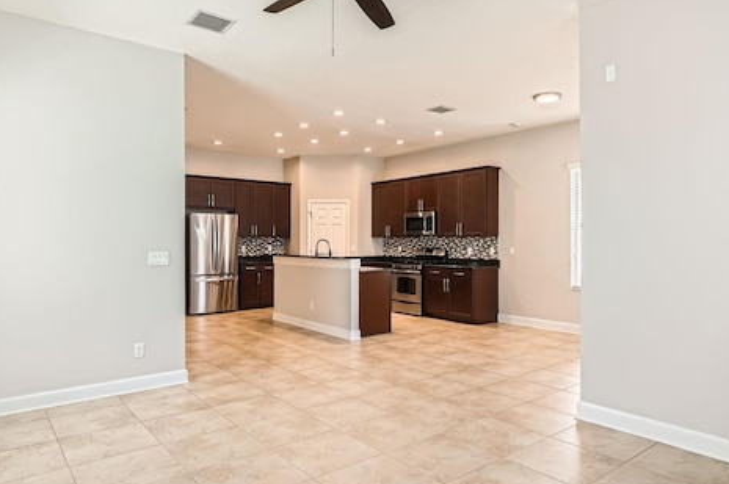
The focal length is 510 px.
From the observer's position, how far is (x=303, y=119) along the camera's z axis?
7146mm

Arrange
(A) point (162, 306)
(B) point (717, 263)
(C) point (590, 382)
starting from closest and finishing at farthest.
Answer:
(B) point (717, 263)
(C) point (590, 382)
(A) point (162, 306)

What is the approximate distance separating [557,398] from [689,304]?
4.63 ft

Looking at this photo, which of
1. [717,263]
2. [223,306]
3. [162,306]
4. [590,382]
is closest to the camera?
[717,263]

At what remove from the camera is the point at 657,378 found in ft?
10.5

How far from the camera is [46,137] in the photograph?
4041 mm

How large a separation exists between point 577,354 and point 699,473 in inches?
117

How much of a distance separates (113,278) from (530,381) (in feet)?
12.1

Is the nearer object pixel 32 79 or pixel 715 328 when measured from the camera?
pixel 715 328

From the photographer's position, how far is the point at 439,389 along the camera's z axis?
4.38 metres

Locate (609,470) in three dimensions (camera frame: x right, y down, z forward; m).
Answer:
(1.35, 1.26, 2.77)

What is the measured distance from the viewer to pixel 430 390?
434 cm

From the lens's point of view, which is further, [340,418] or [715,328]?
[340,418]

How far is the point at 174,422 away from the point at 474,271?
5.07 meters

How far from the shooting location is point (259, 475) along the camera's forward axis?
9.31ft

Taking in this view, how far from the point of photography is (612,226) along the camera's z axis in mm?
3429

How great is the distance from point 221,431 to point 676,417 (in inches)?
115

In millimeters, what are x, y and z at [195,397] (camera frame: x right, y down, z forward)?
(-1360, 1255, 4261)

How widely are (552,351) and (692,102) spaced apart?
3484mm

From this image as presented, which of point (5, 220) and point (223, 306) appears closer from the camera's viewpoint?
point (5, 220)

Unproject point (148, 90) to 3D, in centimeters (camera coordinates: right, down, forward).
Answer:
(-181, -128, 446)

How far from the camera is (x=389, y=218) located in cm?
965

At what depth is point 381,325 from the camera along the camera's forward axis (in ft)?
22.8
